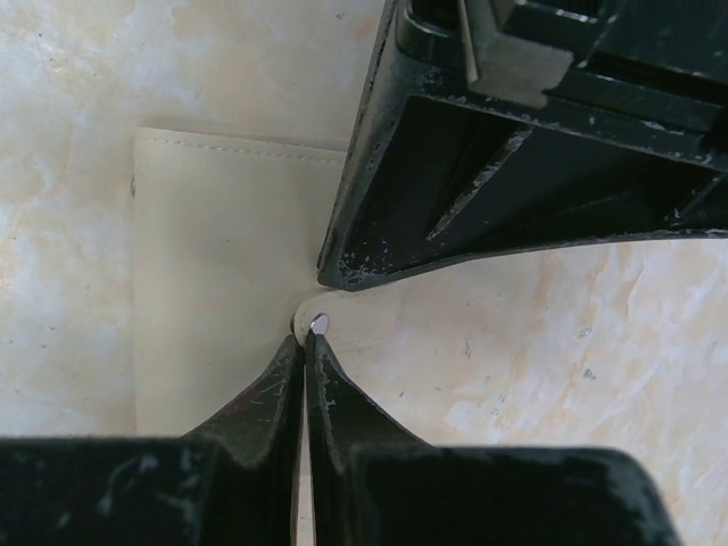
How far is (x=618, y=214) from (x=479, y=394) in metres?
0.13

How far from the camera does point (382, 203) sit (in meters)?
0.11

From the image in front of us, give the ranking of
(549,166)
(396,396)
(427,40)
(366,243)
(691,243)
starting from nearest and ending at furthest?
(427,40)
(549,166)
(366,243)
(396,396)
(691,243)

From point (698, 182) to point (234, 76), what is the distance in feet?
0.37

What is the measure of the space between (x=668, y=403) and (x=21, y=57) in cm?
33.4

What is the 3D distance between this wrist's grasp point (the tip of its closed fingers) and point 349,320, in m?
0.03

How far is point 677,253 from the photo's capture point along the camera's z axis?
25.3 cm

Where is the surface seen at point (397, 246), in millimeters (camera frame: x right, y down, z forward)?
(8, -7, 124)

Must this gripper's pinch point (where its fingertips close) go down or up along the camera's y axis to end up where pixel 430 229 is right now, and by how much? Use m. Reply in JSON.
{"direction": "up", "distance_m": 0.032}

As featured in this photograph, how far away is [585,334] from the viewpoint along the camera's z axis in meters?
0.24

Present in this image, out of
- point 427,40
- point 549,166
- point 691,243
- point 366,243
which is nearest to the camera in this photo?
point 427,40

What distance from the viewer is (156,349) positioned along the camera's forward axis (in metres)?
0.15

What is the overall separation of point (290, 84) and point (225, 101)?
20mm

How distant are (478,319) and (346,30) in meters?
0.12

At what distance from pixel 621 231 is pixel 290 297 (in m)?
0.10

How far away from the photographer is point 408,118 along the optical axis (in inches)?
3.53

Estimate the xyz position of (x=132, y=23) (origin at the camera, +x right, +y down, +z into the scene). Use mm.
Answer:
(-59, -64, 121)

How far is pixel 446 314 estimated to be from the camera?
0.20m

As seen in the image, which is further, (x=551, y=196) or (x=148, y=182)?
(x=148, y=182)

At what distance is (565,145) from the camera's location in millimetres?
95

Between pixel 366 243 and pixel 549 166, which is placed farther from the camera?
pixel 366 243

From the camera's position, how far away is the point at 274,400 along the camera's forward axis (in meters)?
0.09

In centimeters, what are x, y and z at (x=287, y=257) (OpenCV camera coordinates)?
(-2.5, -0.5, 15.9)

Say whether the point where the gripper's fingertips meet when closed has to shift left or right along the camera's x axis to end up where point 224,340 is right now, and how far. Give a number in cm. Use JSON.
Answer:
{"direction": "left", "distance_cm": 2.8}

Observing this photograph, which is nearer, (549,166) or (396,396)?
(549,166)

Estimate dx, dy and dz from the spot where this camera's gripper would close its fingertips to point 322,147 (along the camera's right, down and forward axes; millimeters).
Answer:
(5, -61, 6)

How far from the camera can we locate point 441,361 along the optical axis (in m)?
0.20
